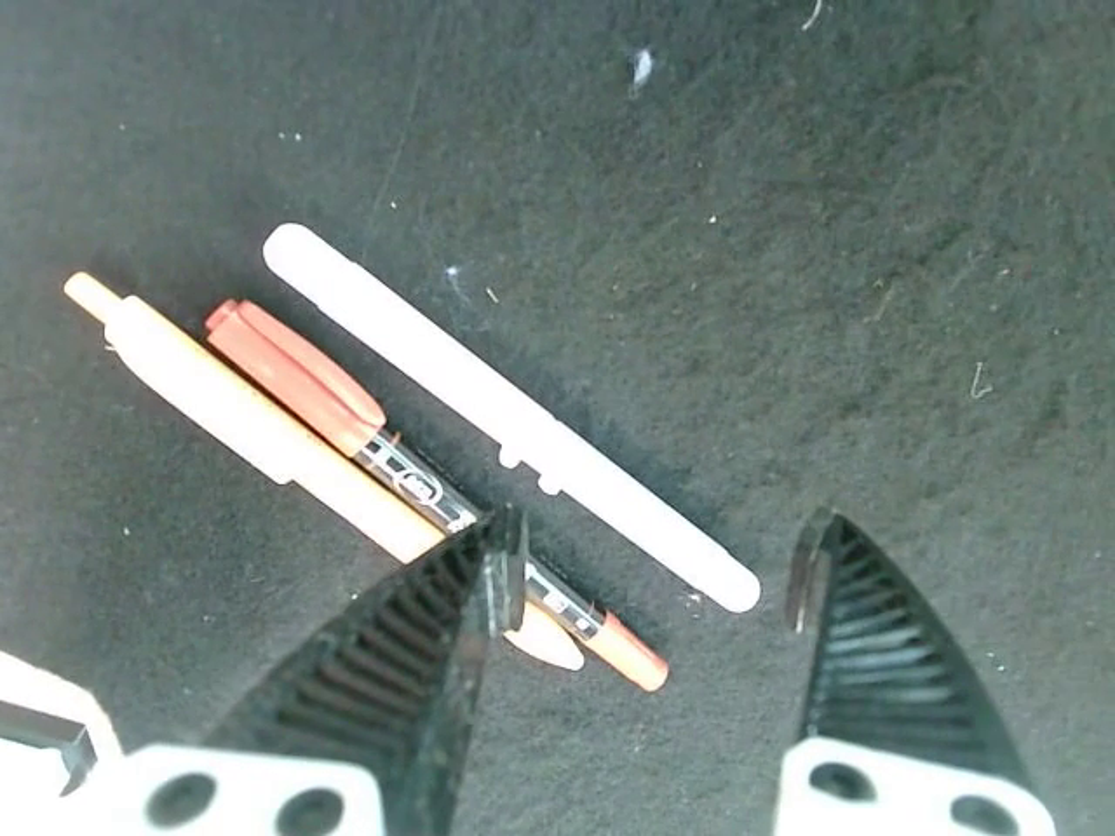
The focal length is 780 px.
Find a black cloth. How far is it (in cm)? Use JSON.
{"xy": [871, 209], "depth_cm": 18.7}
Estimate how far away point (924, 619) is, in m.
0.101
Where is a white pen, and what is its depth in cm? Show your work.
Pixel: (507, 420)
Edges: (269, 238), (745, 608)
Apparent span = sqrt((745 - 269)^2 + (608 - 238)^2) = 603 px
Real span ≈ 15.1 cm
Distance from the camera = focal length * real span / apparent span = 780 * 15.1 / 603 = 19.5 cm
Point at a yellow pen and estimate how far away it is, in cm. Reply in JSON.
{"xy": [229, 392], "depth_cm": 16.8}
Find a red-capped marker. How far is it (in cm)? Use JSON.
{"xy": [305, 366], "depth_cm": 17.0}
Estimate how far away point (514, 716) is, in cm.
21.6
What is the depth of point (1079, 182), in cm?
19.3
